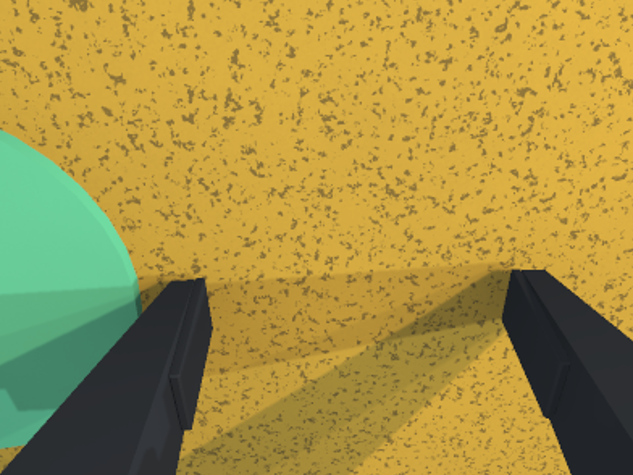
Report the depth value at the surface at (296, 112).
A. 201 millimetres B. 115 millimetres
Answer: B
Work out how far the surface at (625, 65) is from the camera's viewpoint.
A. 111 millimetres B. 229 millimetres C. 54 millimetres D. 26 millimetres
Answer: A
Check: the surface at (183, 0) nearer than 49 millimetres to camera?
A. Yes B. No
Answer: B
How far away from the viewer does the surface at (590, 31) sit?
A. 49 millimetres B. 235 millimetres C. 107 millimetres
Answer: C
